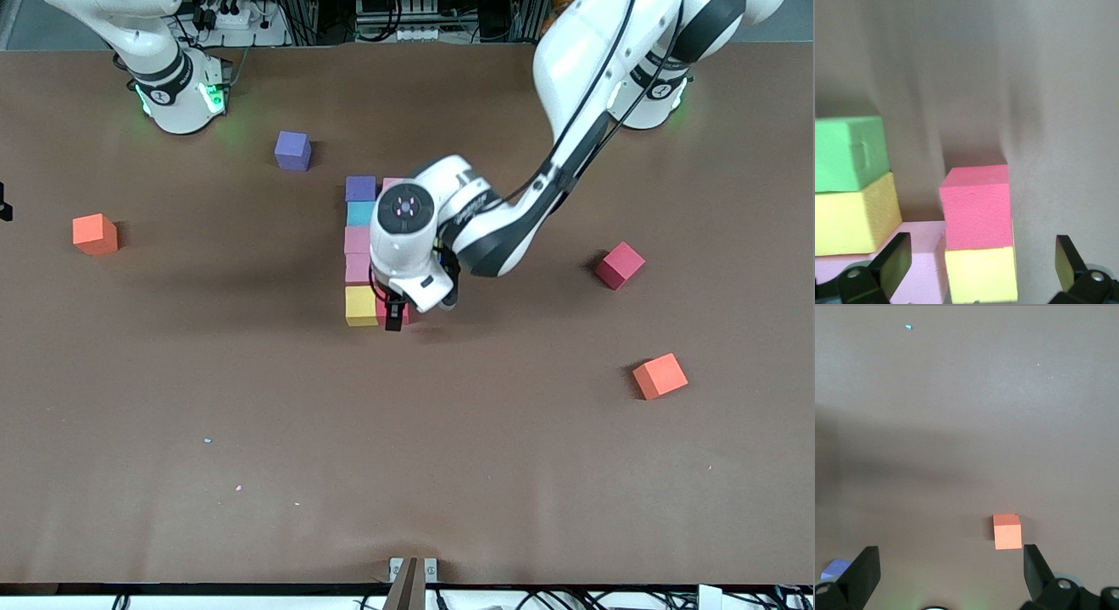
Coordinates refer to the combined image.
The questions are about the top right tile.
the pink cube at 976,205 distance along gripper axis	1.1 inches
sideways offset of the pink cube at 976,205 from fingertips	left: 0.3 inches
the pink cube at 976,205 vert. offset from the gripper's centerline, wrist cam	up: 0.8 inches
